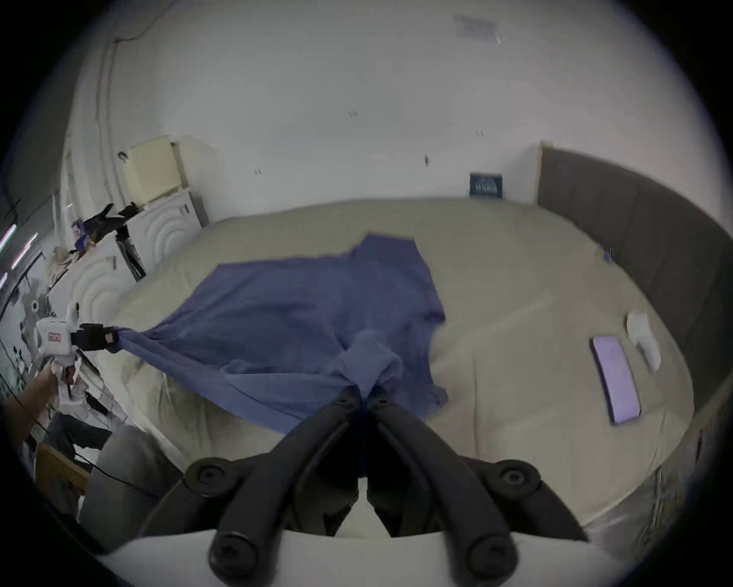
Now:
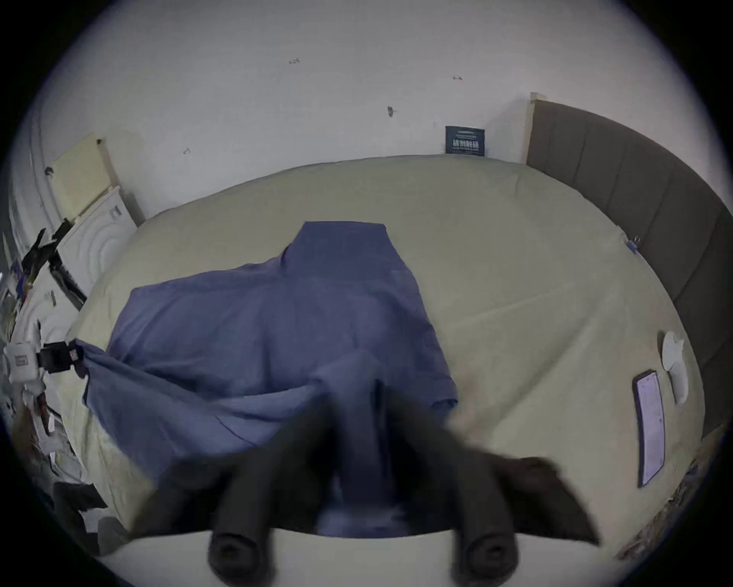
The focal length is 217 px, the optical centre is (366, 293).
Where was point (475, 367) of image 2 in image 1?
[460, 306]
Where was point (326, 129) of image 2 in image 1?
[376, 171]
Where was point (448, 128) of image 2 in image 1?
[472, 175]
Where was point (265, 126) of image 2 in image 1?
[328, 163]
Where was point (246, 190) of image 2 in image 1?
[310, 212]
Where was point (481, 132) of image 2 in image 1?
[499, 177]
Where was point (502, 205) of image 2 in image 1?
[499, 233]
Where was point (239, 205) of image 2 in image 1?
[307, 221]
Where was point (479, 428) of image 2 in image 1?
[460, 333]
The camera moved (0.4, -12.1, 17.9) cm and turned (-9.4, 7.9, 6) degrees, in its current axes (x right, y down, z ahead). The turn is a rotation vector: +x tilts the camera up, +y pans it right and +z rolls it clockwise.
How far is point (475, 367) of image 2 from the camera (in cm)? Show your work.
In image 1: (460, 306)
Lens distortion: too large to triangulate
Depth by eye ≈ 18.5 cm
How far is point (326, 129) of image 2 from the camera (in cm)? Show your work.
In image 1: (376, 171)
Lens distortion: too large to triangulate
Depth by eye ≈ 68.9 cm
